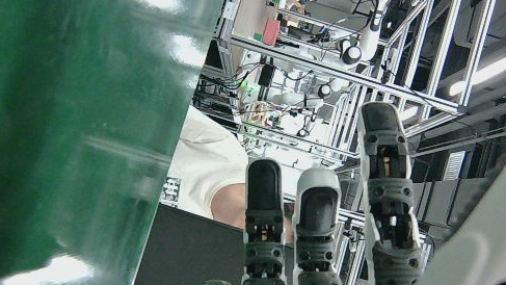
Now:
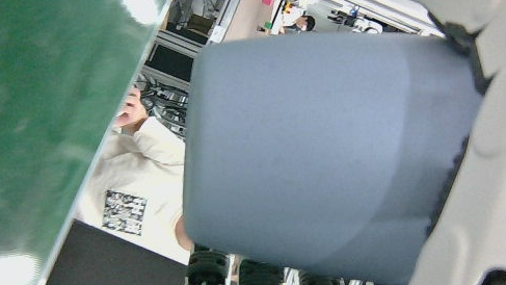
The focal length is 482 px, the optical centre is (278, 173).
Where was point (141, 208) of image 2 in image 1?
[176, 188]
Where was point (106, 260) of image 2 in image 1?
[167, 232]
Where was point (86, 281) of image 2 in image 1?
[149, 255]
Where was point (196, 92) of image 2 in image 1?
moved
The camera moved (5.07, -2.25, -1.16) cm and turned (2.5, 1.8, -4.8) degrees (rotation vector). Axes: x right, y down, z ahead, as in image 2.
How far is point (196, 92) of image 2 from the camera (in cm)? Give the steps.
In image 1: it moved, so can't triangulate
Depth by eye ~ 10.9 cm
